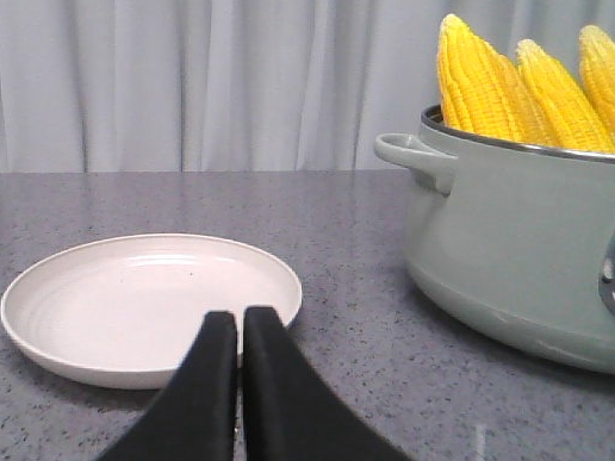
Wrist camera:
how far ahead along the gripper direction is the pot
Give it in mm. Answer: 199 millimetres
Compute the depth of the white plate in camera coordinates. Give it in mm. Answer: 400 millimetres
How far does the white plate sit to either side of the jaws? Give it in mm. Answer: Left 82 millimetres
